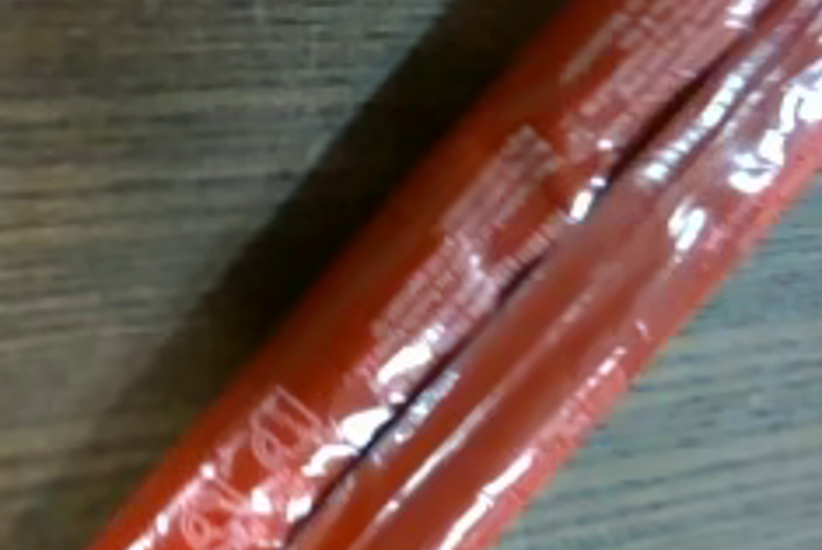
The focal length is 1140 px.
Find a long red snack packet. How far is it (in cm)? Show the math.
Pixel: (575, 218)
Edge pixels: (321, 282), (539, 480)
Span in pixels = sqrt((539 - 321)**2 + (480 - 282)**2) = 294 px
Real span ~ 2.4 cm
Distance from the camera = focal length * real span / span in pixels = 1140 * 2.4 / 294 = 9.3 cm
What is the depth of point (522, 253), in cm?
8.7
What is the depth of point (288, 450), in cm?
8.8
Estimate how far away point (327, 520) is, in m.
0.09
